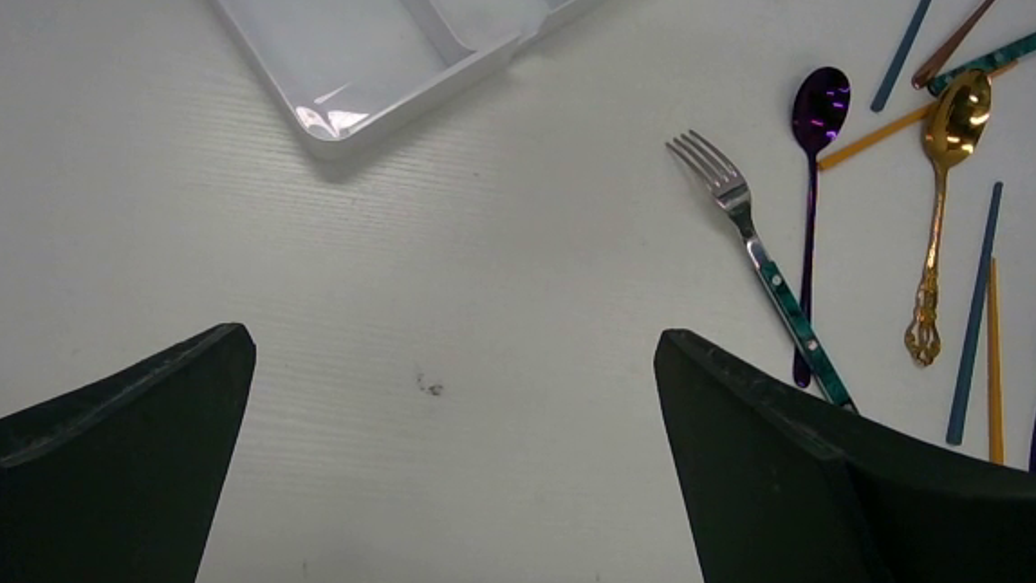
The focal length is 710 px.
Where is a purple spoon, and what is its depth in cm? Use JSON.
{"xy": [822, 100], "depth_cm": 44.9}
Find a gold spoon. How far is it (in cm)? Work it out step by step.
Location: (953, 130)
Edge pixels: (909, 351), (968, 70)
Span in the image = √((968 − 909)² + (351 − 70)²) = 287 px
Physical span ≈ 19.1 cm
Depth = focal length × physical span ÷ span in the image = 710 × 19.1 ÷ 287 = 47.3 cm
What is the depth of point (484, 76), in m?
0.433
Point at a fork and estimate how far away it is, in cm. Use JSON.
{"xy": [730, 190], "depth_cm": 43.7}
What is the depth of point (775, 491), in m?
0.092
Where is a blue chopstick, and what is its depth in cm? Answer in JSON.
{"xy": [979, 307], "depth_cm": 46.6}
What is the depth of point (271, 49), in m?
0.415
